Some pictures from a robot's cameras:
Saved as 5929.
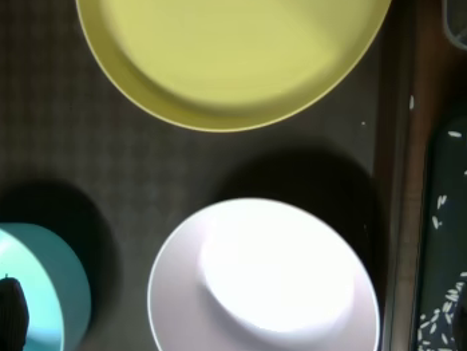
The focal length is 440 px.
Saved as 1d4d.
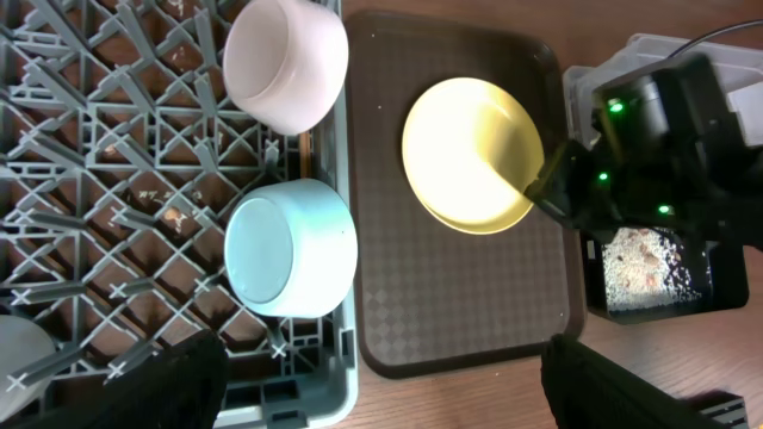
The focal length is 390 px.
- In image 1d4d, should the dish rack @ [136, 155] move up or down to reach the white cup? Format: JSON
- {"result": "up"}
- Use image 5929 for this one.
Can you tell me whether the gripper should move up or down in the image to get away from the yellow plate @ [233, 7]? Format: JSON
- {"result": "down"}
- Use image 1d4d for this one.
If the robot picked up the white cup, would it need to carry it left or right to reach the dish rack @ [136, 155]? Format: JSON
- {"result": "left"}
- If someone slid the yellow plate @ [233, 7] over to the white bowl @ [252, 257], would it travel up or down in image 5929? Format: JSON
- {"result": "down"}
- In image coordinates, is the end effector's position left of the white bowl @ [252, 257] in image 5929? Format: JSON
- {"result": true}
